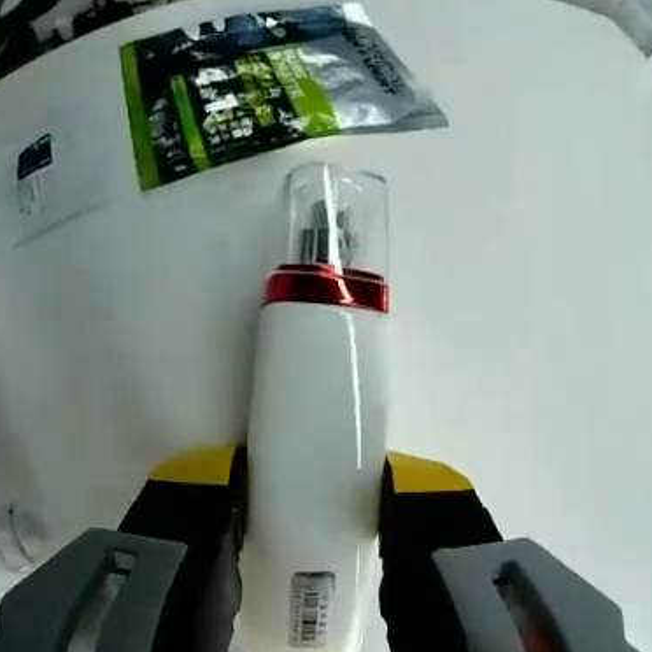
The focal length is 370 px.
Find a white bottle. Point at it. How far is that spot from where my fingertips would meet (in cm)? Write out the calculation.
Where the fingertips would meet: pixel (340, 434), depth ~ 12.8 cm
White bottle: pixel (314, 493), depth ~ 8.5 cm
Ahead = object depth - fingertip depth = 8.5 - 12.8 = -4.3 cm
Right of the fingertips ~ -1.0 cm
Down from the fingertips ~ -0.1 cm
Total distance = sqrt(ahead**2 + right**2 + down**2) = sqrt((-4.3)**2 + (-1.0)**2 + (-0.1)**2) = 4.4 cm
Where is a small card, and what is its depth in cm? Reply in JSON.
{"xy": [37, 170], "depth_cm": 13.7}
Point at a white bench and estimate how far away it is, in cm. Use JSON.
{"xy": [566, 300], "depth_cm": 16.3}
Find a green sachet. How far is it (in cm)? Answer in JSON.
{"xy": [269, 90], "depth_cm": 16.7}
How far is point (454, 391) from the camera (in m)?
0.14
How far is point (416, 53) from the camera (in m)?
0.20
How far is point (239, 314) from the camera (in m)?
0.13
